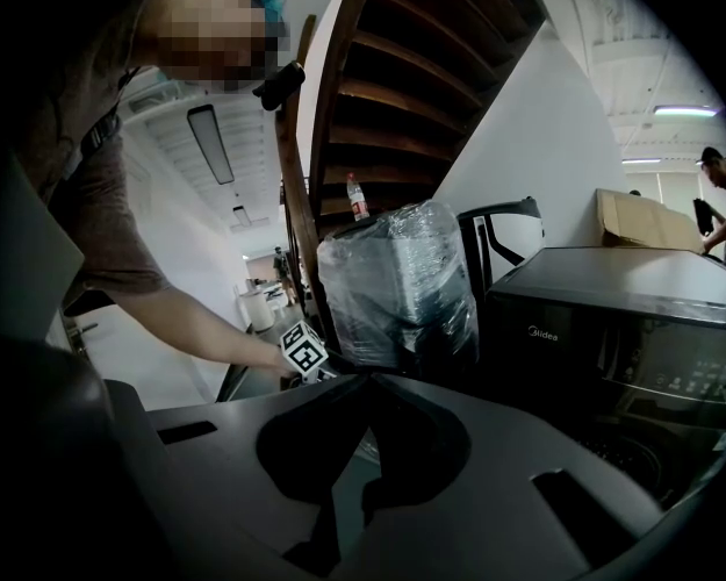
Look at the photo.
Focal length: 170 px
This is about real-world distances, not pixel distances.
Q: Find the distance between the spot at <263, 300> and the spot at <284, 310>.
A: Roughly 3.1 feet
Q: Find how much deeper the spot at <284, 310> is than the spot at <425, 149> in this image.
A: Roughly 9.7 feet
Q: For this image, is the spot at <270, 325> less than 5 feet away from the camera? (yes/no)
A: No
